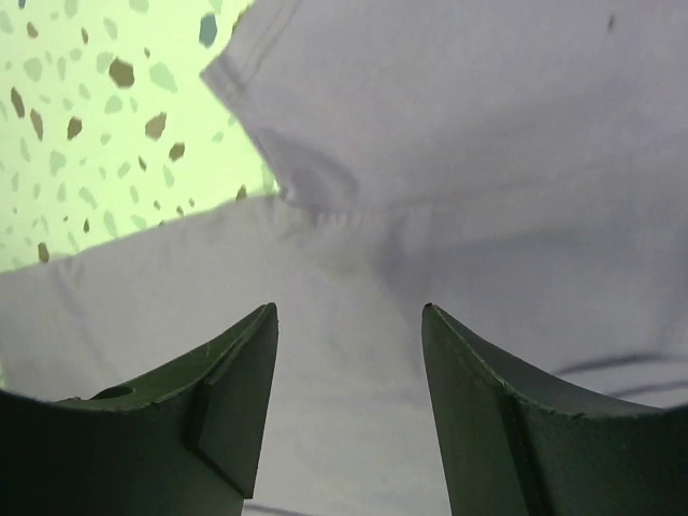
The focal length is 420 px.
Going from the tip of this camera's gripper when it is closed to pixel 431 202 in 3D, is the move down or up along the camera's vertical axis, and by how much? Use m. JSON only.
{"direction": "up", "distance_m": 0.046}

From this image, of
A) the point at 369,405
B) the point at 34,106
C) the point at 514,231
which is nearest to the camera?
the point at 514,231

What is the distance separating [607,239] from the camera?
0.163 metres

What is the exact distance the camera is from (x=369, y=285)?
0.703 feet

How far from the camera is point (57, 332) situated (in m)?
0.355

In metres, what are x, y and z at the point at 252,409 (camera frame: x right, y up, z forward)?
(-0.027, -0.038, 0.112)

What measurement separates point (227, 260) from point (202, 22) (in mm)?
128

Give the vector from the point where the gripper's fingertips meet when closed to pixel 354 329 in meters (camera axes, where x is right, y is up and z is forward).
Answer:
(0.002, -0.016, 0.075)

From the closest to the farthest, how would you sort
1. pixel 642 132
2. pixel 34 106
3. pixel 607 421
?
pixel 607 421 < pixel 642 132 < pixel 34 106

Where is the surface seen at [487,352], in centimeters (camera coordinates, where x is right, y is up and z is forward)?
(3.2, -2.1, 9.9)

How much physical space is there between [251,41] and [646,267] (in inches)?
7.95

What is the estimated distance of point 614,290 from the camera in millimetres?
167

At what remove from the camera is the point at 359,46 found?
7.27 inches

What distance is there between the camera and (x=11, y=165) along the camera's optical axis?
320mm

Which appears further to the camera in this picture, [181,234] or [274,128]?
[181,234]

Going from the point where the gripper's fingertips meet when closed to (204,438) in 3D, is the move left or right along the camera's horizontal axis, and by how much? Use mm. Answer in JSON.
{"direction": "left", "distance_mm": 26}

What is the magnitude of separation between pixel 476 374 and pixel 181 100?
22.3 centimetres

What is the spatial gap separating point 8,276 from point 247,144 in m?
0.293

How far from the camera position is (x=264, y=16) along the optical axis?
0.200 m

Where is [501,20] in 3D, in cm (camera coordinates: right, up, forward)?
(5.7, 9.3, 15.9)

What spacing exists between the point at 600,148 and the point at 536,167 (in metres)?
0.023

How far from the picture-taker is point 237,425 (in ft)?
0.321

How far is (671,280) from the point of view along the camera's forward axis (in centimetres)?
15.8

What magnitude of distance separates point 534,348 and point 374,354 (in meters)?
0.079

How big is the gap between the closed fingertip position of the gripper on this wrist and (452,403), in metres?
0.054

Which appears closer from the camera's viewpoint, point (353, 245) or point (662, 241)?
point (662, 241)

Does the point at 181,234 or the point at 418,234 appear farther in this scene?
the point at 181,234
